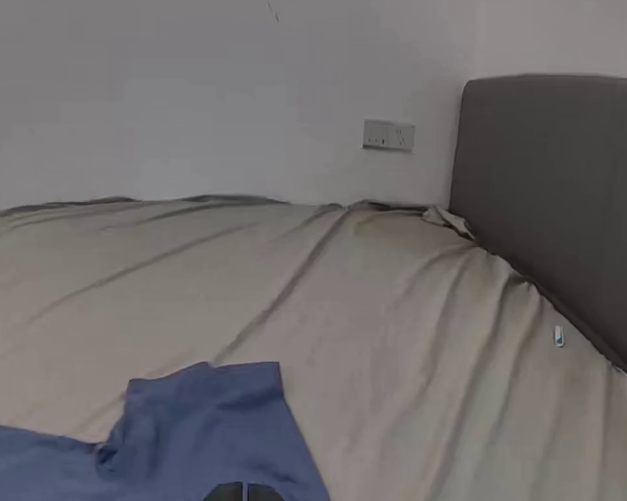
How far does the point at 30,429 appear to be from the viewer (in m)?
0.269

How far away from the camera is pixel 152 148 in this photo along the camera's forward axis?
1.173m

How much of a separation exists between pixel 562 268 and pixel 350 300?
0.492 metres

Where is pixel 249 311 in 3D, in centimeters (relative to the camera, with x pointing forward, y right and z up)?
(53.8, -9.4, -9.0)

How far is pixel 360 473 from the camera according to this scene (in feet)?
0.949

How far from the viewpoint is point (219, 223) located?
38.13 inches

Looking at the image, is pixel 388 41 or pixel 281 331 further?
pixel 388 41

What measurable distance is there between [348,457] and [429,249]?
67.7 centimetres

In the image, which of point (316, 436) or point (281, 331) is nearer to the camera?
point (316, 436)

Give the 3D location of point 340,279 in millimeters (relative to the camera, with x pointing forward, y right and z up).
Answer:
(682, 50, -51)

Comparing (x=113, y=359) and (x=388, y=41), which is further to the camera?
(x=388, y=41)

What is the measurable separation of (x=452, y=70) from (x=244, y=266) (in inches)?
40.47

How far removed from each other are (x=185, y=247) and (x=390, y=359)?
0.520 m

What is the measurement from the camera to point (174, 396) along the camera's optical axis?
1.124 ft

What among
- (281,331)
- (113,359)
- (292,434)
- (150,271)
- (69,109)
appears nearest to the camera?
(292,434)

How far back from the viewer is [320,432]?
1.090 feet

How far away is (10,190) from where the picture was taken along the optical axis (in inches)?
44.29

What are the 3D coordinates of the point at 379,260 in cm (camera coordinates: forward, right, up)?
(79.9, 14.1, -1.8)

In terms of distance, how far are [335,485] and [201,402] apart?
0.524 ft

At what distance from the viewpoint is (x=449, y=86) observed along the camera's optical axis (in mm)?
1193

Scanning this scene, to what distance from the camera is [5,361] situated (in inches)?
14.01

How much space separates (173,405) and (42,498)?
162 mm

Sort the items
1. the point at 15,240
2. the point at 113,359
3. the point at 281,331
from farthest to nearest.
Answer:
the point at 15,240 → the point at 281,331 → the point at 113,359
